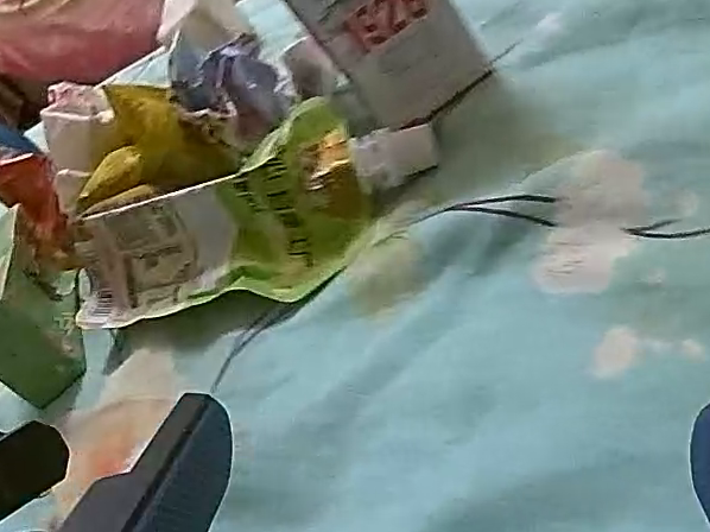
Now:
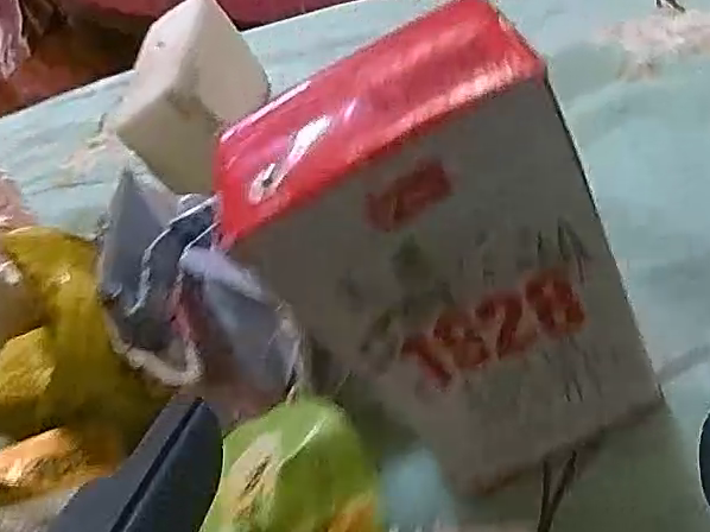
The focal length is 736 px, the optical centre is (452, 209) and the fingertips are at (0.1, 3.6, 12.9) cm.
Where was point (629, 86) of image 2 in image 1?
out of view
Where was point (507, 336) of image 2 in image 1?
[393, 18]
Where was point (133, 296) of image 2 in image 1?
[194, 81]
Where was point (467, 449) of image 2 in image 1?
[388, 97]
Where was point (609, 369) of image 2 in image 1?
[453, 44]
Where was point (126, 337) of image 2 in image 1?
[190, 107]
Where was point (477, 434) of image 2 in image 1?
[393, 85]
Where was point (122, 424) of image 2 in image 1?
[190, 175]
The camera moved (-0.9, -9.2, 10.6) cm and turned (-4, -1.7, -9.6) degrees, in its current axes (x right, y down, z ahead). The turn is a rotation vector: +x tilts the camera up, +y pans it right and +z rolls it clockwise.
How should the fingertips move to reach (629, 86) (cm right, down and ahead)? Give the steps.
Match in image 1: out of view, so can't triangulate
Depth ≈ 18.6 cm
Right of the camera ≈ 4.6 cm
Down from the camera ≈ -3.2 cm
Offset = (right, down, depth) - fingertips = (4.6, -3.2, 18.6) - (0.1, 3.6, 12.9) = (4.5, -6.8, 5.7) cm
Would the fingertips close on that exact spot? no
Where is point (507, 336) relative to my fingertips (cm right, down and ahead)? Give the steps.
Match in image 1: (393, 18)
Lens distortion: small
With the camera's turn undone = (393, 18) rotated by (4, 1.7, 9.6) degrees = (451, -43)
Parallax in y = -43 - 336 = -379 px
Pixels from centre = -43 - 209 = -252 px
Depth = (focal length × move down - pixels from centre × move ahead) / parallax = (736 × (-9.2) - (-252) × 10.6) / (-379) = (-6771.2 - (-2671.2)) / (-379) = -4100 / (-379) = 10.8 cm
Right of the camera = (x - centre x) × depth / focal length = (507 - 452) × 10.8 / 736 = 0.8 cm
Down from the camera = (y - centre y) × depth / focal length = (336 - 209) × 10.8 / 736 = 1.9 cm
Offset = (right, down, depth) - fingertips = (0.8, 1.9, 10.8) - (0.1, 3.6, 12.9) = (0.7, -1.7, -2.1) cm
Would the fingertips close on that exact spot? no
